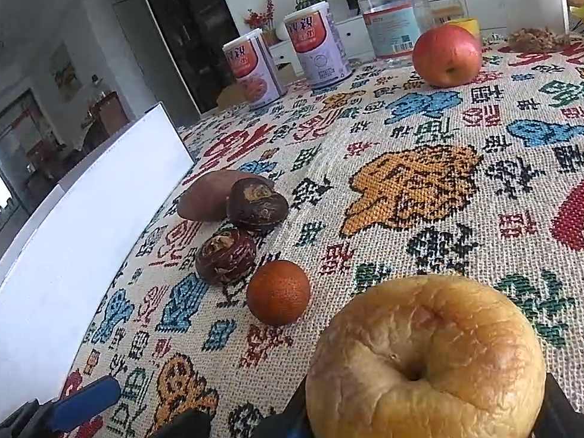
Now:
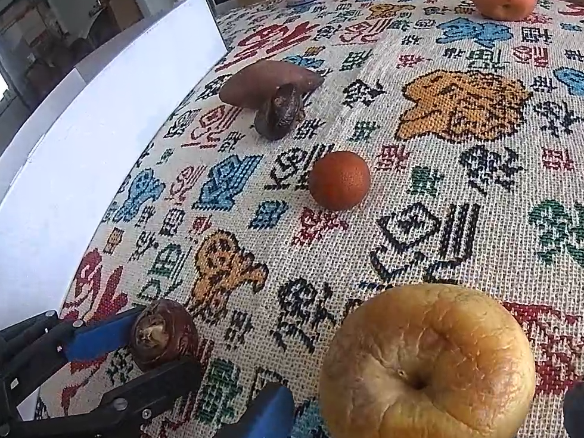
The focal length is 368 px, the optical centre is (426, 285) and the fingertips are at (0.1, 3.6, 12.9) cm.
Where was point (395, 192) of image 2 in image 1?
[339, 297]
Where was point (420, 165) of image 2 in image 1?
[365, 263]
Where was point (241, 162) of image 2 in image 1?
[197, 280]
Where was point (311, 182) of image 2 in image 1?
[250, 298]
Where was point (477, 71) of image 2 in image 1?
[425, 146]
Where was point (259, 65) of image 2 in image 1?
[212, 176]
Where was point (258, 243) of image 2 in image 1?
[209, 366]
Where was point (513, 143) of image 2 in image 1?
[465, 217]
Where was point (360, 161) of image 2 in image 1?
[295, 269]
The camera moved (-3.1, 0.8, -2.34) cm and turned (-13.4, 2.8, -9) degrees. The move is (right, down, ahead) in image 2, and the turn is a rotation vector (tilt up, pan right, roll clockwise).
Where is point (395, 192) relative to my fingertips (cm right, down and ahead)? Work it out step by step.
In image 1: (339, 297)
Lens distortion: small
Without the rotation = (339, 297) rotated by (13.4, -2.8, 9) degrees = (323, 194)
Parallax in x = 323 − 395 = -72 px
Pixels from centre = 323 − 426 = -103 px
Depth = (focal length × move right − pixels from centre × move ahead) / parallax = (368 × (-3.1) − (-103) × (-2.34)) / (-72) = (-1140.8 − 241.02) / (-72) = -1381.82 / (-72) = 19.2 cm
Right of the camera = (x − centre x) × depth / focal length = (395 − 426) × 19.2 / 368 = -1.6 cm
Down from the camera = (y − centre y) × depth / focal length = (192 − 285) × 19.2 / 368 = -4.9 cm
Offset = (right, down, depth) − fingertips = (-1.6, -4.9, 19.2) − (0.1, 3.6, 12.9) = (-1.7, -8.5, 6.3) cm
If I closed now, would that point be between the fingertips? no
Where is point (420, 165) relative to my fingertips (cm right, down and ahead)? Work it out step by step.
In image 1: (365, 263)
Lens distortion: small
Without the rotation = (365, 263) rotated by (13.4, -2.8, 9) degrees = (355, 162)
Parallax in x = 355 − 420 = -65 px
Pixels from centre = 355 − 426 = -71 px
Depth = (focal length × move right − pixels from centre × move ahead) / parallax = (368 × (-3.1) − (-71) × (-2.34)) / (-65) = (-1140.8 − 166.14) / (-65) = -1306.94 / (-65) = 20.1 cm
Right of the camera ≈ -0.3 cm
Down from the camera ≈ -6.8 cm
Offset = (right, down, depth) − fingertips = (-0.3, -6.8, 20.1) − (0.1, 3.6, 12.9) = (-0.4, -10.4, 7.2) cm
If I closed now, would that point be between the fingertips? no
